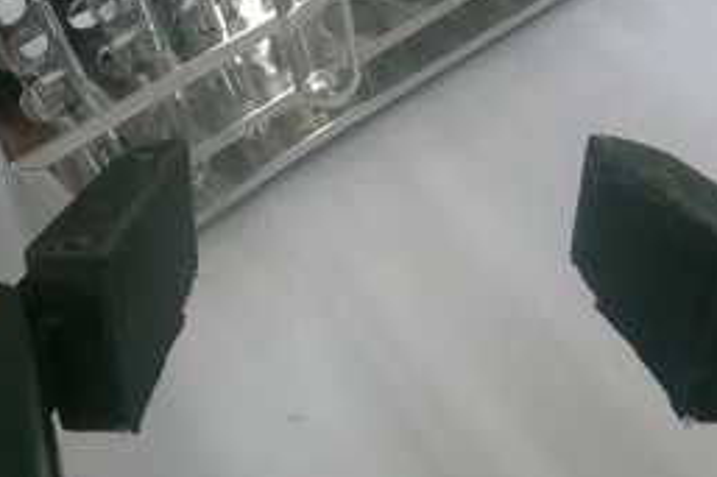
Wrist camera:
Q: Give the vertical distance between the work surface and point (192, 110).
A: 4.6 cm
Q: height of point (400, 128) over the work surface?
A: 0.0 cm
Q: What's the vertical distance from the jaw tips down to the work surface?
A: 8.3 cm
